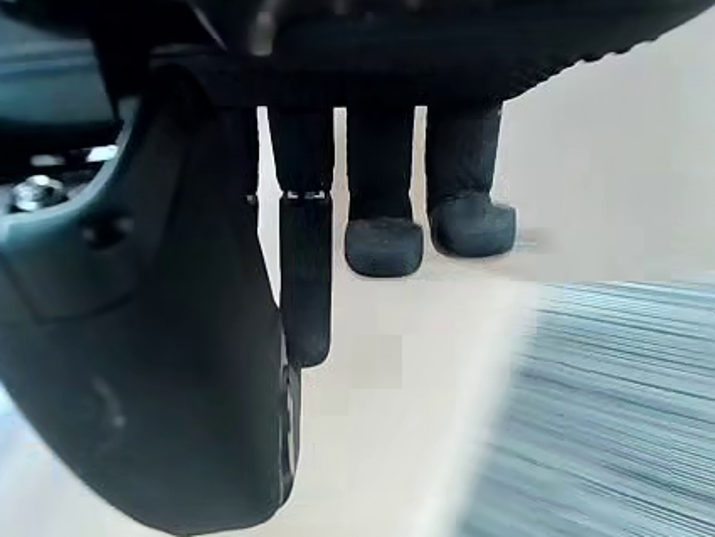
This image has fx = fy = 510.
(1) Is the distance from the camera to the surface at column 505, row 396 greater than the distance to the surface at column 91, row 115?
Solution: Yes.
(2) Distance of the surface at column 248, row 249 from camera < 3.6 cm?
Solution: No.
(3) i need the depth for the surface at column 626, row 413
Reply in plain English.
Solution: Looks like 56.3 cm.
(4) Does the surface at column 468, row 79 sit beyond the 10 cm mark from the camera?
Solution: No.
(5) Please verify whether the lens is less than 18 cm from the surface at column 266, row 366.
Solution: Yes.
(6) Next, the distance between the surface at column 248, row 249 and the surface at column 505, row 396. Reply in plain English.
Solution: I get 62.0 cm.
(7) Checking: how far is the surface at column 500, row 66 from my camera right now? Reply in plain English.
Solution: 6.5 cm, roughly.
